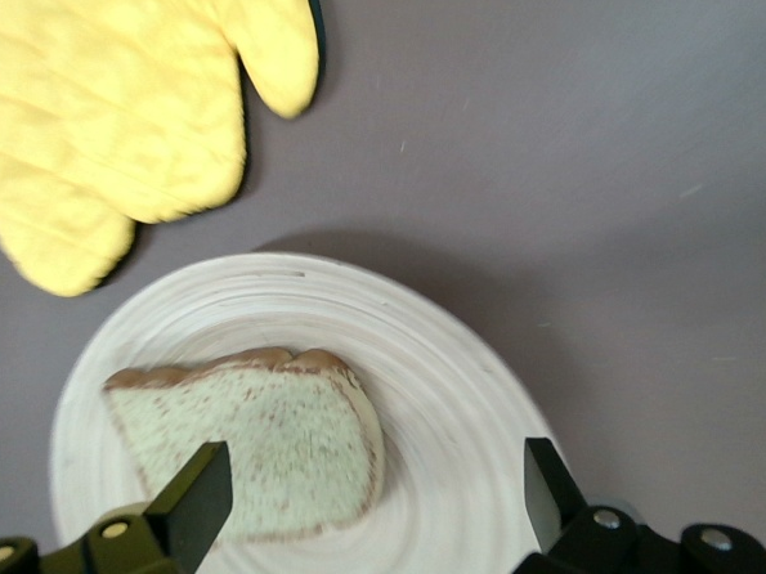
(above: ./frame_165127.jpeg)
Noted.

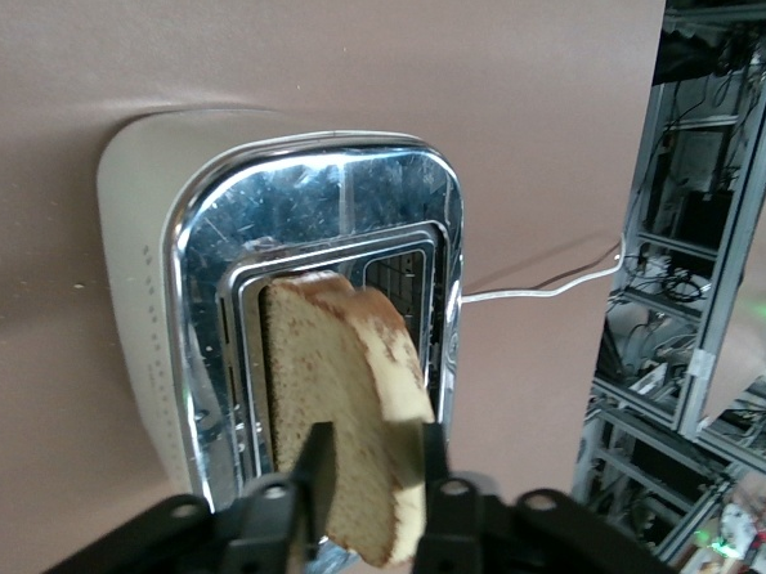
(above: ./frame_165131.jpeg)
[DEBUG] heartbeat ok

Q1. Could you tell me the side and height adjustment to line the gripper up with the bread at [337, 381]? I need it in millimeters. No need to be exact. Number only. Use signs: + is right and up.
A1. (-15, 17)

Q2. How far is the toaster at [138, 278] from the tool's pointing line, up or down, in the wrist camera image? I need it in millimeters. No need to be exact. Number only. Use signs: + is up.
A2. 50

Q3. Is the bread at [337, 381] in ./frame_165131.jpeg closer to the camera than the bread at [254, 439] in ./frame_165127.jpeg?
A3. Yes

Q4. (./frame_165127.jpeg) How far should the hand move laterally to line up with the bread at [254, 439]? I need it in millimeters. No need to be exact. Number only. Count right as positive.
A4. -72

